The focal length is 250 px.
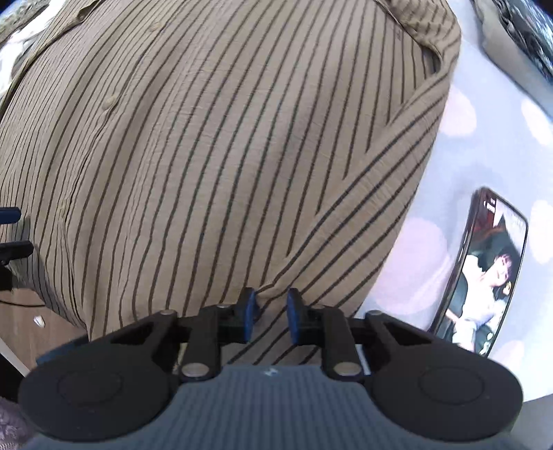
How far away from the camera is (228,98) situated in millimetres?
158

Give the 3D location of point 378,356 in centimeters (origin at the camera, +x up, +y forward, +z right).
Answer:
(-3.8, 6.9, 3.3)

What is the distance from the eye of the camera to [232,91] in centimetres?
15.9

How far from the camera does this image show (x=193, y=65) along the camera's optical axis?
0.157m

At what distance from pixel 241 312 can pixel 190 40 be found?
209 millimetres

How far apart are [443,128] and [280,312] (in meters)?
0.232

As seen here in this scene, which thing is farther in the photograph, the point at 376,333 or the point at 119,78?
the point at 119,78

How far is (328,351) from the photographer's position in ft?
0.220

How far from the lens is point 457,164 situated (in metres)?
0.197

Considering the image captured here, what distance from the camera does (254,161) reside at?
158 millimetres

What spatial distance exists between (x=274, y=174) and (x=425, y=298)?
15.1 cm

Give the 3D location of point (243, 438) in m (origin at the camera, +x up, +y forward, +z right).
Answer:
(-0.037, 0.036, -0.005)

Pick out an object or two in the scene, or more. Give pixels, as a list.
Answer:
- sleeve (346, 235)
- phone (487, 273)

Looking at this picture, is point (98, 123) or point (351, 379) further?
point (98, 123)

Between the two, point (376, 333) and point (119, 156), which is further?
point (119, 156)

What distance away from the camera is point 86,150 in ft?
0.484

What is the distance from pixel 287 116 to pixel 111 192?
13.1 cm

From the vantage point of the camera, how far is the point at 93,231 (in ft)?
0.475
